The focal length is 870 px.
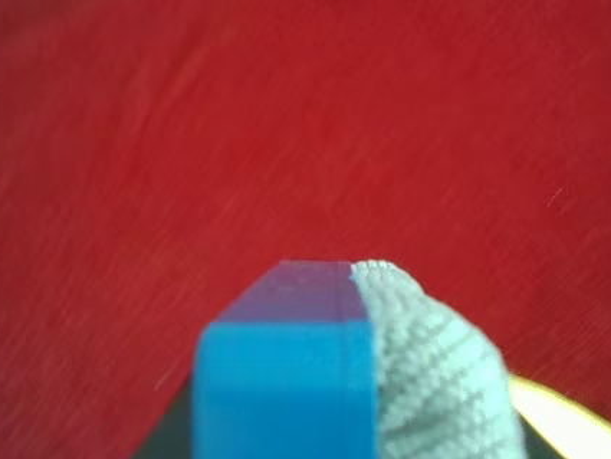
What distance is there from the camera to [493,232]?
1.260 ft

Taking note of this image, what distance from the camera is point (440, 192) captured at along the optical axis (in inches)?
15.06

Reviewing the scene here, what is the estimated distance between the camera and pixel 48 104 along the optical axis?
13.77 inches

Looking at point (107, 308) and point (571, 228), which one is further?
point (571, 228)

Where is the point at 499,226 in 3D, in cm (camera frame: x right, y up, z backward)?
(8.5, 0.1, -38.6)

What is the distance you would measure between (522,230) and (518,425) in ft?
1.012

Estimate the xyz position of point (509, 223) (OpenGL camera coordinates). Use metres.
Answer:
(0.090, 0.003, -0.387)

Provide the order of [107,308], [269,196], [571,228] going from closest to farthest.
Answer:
[107,308] < [269,196] < [571,228]

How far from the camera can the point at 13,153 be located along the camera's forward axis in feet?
1.118

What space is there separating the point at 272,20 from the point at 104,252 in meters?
0.127

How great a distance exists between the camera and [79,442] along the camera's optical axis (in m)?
0.319

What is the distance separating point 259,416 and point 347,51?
33.1cm

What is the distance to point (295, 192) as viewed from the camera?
0.365 meters

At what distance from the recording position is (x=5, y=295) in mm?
325

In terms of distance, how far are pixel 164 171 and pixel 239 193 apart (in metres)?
0.031

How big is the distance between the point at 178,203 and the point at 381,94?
4.12 inches

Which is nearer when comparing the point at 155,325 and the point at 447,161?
the point at 155,325

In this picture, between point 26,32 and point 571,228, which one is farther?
point 571,228

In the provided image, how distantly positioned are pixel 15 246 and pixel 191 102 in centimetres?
9.2

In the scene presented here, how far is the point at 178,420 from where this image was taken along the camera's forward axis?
96 mm

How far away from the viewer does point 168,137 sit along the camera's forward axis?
35.8cm

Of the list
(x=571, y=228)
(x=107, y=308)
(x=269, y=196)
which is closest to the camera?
(x=107, y=308)

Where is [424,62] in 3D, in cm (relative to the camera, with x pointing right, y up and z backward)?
(5.4, 7.6, -39.8)
